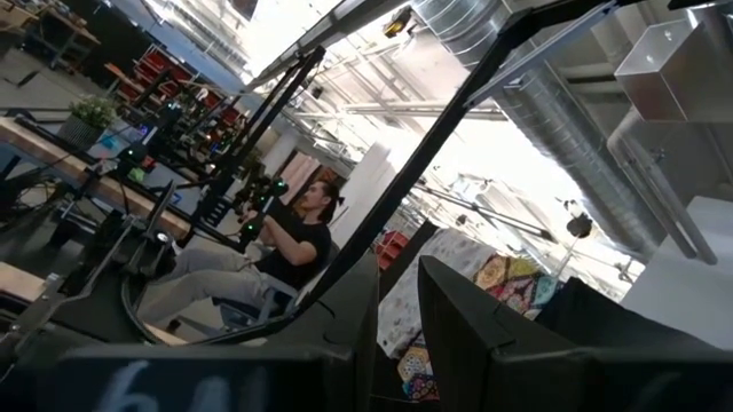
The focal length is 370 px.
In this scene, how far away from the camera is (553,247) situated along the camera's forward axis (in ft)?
14.979

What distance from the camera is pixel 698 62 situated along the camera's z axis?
1.711 meters

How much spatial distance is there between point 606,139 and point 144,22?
5978 millimetres

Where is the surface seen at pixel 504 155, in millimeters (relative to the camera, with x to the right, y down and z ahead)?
(1542, -615, 4216)

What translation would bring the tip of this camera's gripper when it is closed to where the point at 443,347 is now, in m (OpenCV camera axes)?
(0.006, 0.011, -0.029)

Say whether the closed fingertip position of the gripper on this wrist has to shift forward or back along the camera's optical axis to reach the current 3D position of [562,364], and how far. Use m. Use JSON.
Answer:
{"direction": "back", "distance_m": 0.068}

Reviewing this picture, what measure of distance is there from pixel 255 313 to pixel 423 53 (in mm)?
3136

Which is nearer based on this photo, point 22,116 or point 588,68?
point 22,116

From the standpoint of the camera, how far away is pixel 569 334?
2.031m

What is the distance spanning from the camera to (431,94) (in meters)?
4.704

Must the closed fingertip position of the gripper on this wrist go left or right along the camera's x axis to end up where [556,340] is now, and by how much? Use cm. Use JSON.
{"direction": "right", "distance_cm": 2.1}

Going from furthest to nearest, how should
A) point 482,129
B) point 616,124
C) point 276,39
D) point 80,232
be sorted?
1. point 276,39
2. point 482,129
3. point 616,124
4. point 80,232

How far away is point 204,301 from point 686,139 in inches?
132.14

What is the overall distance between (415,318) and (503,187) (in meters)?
2.582

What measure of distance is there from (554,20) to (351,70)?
15.815 ft

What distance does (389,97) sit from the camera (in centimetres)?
538.6

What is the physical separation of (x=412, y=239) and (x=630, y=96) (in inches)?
95.23

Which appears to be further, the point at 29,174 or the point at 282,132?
the point at 282,132

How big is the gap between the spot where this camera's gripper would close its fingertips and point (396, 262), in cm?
384.0

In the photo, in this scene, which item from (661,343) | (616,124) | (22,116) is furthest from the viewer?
(616,124)

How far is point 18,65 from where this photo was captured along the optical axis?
496.3 centimetres

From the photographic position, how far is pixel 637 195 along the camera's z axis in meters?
3.297

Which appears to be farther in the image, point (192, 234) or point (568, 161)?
point (568, 161)

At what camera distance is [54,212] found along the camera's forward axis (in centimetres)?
218.2

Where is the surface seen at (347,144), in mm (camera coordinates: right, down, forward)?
(-342, -1034, 5977)

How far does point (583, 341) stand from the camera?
77.06 inches

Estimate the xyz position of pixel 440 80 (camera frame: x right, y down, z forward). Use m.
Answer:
(0.822, -1.479, 4.267)
